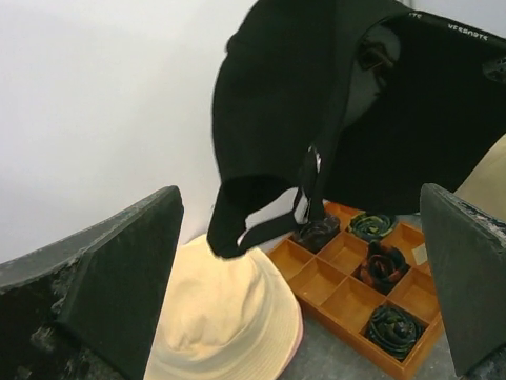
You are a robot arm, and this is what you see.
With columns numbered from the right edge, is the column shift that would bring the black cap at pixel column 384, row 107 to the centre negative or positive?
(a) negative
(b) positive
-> b
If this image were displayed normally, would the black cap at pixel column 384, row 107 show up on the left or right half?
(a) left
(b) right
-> b
